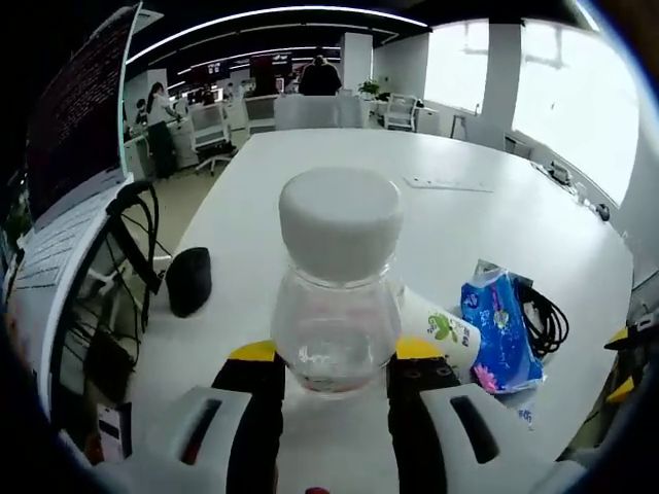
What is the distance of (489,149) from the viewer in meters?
0.940

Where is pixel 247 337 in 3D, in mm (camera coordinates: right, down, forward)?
(-88, 92, 191)

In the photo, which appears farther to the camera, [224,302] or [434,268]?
[434,268]

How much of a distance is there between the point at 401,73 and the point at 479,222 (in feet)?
18.328

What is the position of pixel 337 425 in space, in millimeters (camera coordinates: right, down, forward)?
(1, 147, 132)

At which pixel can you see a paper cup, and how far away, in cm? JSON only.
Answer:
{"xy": [445, 331], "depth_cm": 14.1}

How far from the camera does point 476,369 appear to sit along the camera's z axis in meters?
0.140

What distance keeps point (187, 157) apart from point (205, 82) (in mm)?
1254

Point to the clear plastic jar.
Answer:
[338, 283]

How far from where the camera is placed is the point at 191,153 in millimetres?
2409

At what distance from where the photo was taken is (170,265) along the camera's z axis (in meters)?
0.218

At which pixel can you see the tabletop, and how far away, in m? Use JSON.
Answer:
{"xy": [484, 221], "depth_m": 0.359}

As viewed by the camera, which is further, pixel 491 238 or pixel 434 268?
pixel 491 238

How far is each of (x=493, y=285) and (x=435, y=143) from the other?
2.682 feet

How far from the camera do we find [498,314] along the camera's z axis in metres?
0.176

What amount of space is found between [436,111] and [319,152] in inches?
125.74

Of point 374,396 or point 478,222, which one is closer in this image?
point 374,396

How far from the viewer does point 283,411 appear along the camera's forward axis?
14.0cm

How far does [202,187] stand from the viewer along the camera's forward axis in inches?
83.16

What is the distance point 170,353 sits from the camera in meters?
0.161
